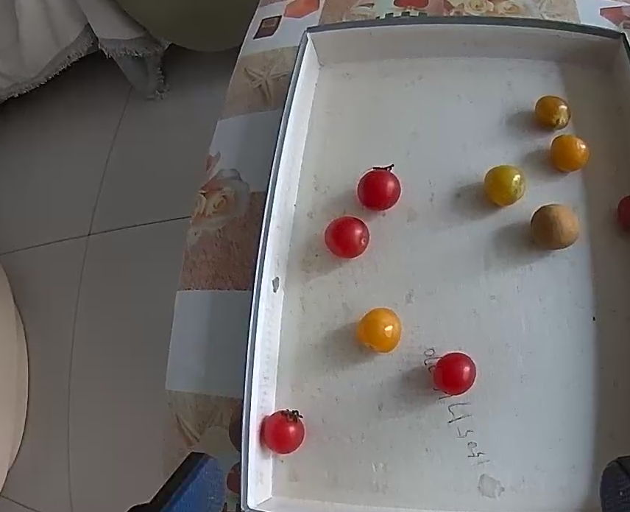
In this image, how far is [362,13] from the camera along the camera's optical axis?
317 mm

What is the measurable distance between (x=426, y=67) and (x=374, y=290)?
157 millimetres

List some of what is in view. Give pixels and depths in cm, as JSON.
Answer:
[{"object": "shallow white rectangular tray", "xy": [603, 118], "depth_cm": 23.3}]

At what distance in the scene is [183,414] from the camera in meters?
0.254

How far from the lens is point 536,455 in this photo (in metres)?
0.184

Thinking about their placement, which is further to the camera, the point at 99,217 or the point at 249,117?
the point at 99,217

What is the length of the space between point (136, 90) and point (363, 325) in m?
1.303

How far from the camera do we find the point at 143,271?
1015 millimetres

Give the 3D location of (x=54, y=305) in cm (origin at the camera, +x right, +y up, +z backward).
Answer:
(-71.9, -10.2, -109.2)

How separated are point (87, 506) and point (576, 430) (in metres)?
1.121

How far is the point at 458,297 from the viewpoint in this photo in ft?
0.726

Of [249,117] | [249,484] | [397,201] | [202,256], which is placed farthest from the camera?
[249,117]

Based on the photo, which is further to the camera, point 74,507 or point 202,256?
point 74,507

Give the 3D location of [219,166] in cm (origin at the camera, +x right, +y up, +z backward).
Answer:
(-6.7, 6.2, -30.4)

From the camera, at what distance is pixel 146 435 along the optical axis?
890 millimetres

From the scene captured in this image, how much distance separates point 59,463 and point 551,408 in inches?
46.55

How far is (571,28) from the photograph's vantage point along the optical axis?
230mm

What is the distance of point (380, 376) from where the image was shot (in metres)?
0.220
